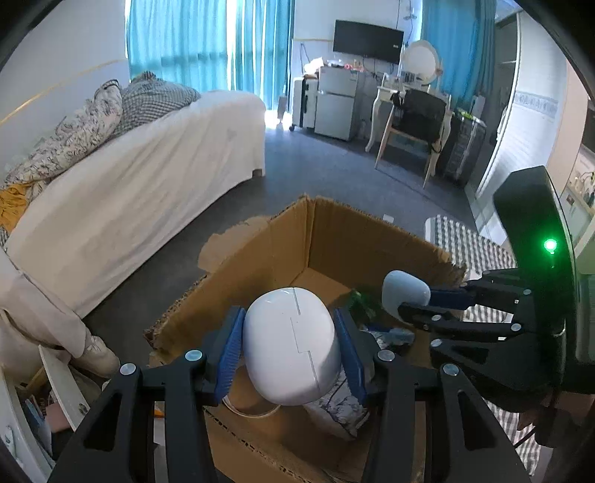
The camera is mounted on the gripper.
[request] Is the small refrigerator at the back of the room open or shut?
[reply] The small refrigerator is shut.
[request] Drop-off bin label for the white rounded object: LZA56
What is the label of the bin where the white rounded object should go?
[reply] LZA56
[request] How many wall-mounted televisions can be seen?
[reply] There is one wall-mounted television.
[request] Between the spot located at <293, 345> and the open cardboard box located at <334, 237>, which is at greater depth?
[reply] the open cardboard box
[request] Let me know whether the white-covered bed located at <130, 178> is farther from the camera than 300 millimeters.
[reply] yes
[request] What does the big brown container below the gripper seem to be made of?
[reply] It seems to be made of cardboard.
